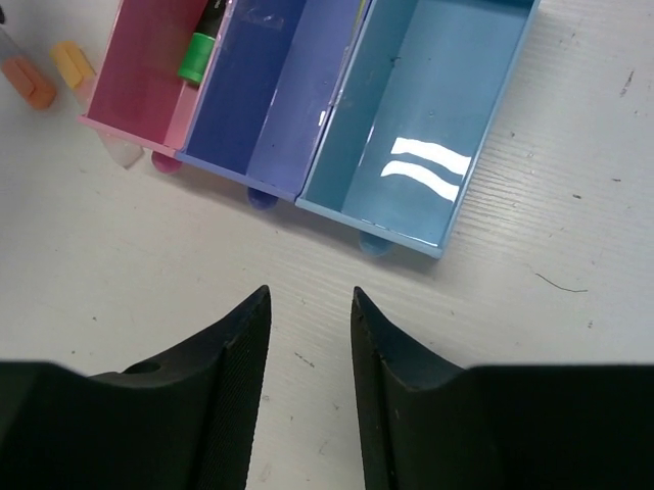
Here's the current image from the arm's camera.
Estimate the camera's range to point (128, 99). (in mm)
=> Roughly 260 mm.
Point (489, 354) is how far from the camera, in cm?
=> I'd say 24.0 cm.
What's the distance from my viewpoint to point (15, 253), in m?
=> Roughly 0.343 m from the viewpoint.
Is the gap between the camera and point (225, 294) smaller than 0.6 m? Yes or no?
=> Yes.
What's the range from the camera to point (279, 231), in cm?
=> Roughly 27.8 cm.
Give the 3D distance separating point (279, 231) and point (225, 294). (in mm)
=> Estimated: 61 mm.
